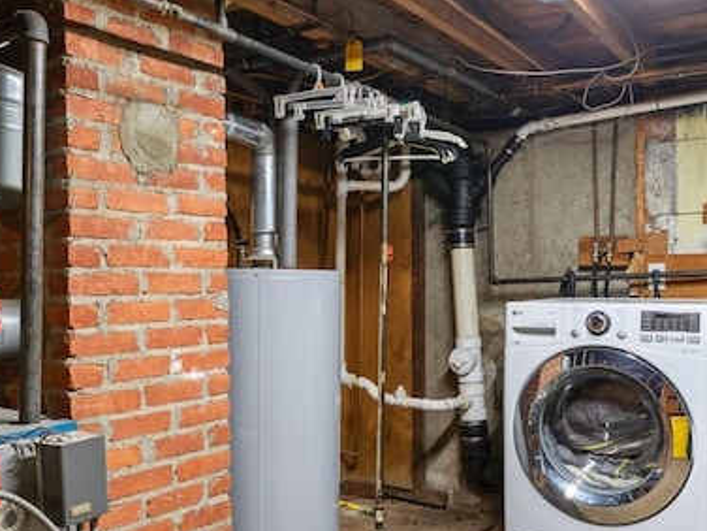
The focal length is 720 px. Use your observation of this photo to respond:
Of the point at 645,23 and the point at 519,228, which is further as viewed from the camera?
the point at 519,228

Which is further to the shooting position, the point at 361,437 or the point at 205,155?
the point at 361,437

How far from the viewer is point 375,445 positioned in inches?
152

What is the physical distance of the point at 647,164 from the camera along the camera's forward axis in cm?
334

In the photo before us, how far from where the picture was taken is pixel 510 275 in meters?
3.64

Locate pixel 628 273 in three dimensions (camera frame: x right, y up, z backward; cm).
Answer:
(127, -4, -332)

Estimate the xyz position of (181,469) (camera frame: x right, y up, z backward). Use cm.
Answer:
(-49, -58, -203)

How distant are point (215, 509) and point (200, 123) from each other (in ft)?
3.73

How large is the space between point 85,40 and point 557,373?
1912 millimetres

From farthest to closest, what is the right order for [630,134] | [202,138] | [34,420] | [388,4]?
[630,134] → [388,4] → [202,138] → [34,420]

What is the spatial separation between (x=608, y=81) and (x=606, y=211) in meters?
0.61

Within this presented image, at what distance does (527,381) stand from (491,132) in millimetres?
1509

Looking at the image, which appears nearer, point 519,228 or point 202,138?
point 202,138

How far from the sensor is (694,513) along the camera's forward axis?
7.86 ft

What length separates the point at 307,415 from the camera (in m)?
2.37

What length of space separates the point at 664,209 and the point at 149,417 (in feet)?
8.12

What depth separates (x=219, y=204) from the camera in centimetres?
218

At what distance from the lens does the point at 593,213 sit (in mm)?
3450

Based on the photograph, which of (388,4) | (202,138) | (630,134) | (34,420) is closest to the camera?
(34,420)

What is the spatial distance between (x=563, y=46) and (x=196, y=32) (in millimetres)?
1657

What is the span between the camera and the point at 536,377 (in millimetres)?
2720

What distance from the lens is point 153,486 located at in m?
1.94

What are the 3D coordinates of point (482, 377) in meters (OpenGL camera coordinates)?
(0.64, -0.56, -3.56)
